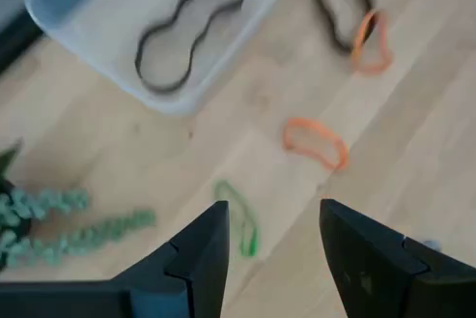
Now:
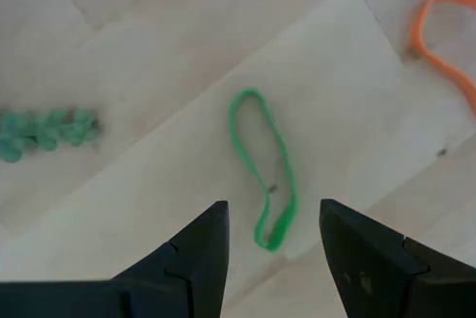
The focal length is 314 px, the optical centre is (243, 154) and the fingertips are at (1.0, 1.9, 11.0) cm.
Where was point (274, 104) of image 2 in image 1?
[235, 185]
